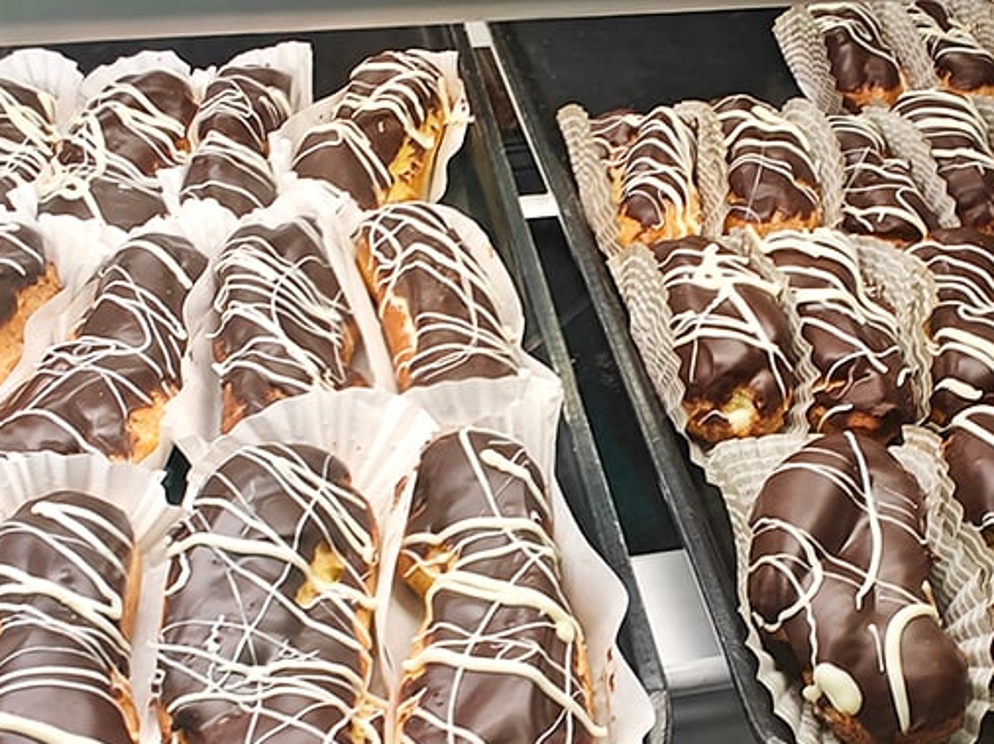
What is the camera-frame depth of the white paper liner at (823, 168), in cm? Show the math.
Edge pixels: (795, 97), (839, 223)
Real size across the view: about 6.9 cm
Apparent size = sqrt((839 - 795)^2 + (223 - 97)^2) = 133 px
Focal length: about 1130 px
Depth = focal length * real size / apparent size = 1130 * 6.9 / 133 = 58.6 cm
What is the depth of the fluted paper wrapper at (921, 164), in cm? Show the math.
Edge pixels: (878, 107), (959, 225)
Real size across the view: about 7.6 cm
Apparent size = sqrt((959 - 878)^2 + (225 - 107)^2) = 143 px
Depth = focal length * real size / apparent size = 1130 * 7.6 / 143 = 60.1 cm
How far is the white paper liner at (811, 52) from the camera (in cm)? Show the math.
Edge pixels: (788, 8), (830, 113)
Real size across the view: about 6.5 cm
Apparent size = sqrt((830 - 788)^2 + (113 - 8)^2) = 113 px
Depth = focal length * real size / apparent size = 1130 * 6.5 / 113 = 65.0 cm
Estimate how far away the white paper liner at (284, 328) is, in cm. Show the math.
Edge pixels: (173, 429), (385, 345)
Real size across the view: about 10.2 cm
Apparent size = sqrt((385 - 173)^2 + (429 - 345)^2) = 228 px
Depth = focal length * real size / apparent size = 1130 * 10.2 / 228 = 50.6 cm
